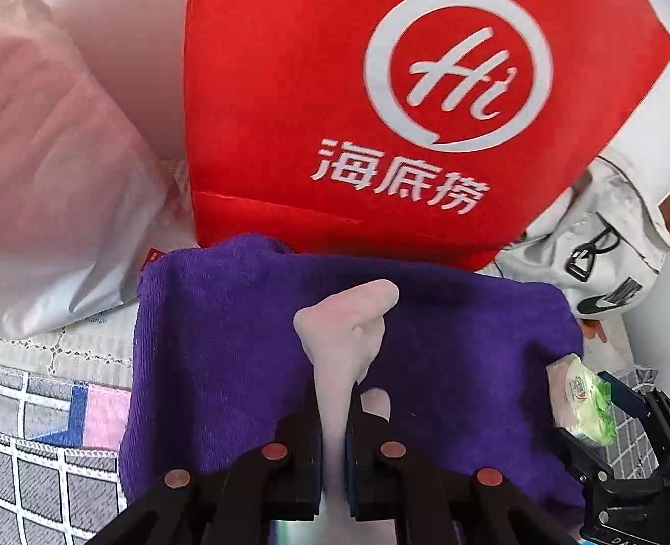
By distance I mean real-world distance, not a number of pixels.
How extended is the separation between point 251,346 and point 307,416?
0.084 metres

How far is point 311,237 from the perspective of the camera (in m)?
0.194

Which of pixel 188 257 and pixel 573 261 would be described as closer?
pixel 188 257

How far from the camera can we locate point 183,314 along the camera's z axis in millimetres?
149

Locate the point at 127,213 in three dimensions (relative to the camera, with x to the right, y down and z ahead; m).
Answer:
(-0.111, -0.035, 0.140)

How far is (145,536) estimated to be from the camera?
0.040 meters

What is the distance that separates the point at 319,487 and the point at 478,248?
195 mm

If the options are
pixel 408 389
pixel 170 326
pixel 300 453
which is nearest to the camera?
pixel 300 453

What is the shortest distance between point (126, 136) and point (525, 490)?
354 mm

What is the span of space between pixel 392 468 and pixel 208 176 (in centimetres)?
15.7

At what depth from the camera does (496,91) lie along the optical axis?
4.24 inches

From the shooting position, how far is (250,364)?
0.163 meters

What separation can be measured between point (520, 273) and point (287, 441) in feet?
0.894

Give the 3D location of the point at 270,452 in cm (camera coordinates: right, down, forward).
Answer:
(-1.7, 4.7, 7.2)

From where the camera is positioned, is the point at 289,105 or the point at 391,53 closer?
the point at 391,53

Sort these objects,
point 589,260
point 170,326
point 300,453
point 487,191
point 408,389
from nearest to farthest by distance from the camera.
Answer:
point 300,453 → point 170,326 → point 487,191 → point 408,389 → point 589,260

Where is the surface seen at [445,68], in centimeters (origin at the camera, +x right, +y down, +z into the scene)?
(4.4, -8.5, 10.2)

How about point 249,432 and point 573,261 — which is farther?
point 573,261

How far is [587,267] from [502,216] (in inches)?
5.54

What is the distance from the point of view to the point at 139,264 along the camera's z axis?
0.524ft

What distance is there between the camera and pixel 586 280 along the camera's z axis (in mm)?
232

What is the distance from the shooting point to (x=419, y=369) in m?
0.198

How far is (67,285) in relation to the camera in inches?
4.56
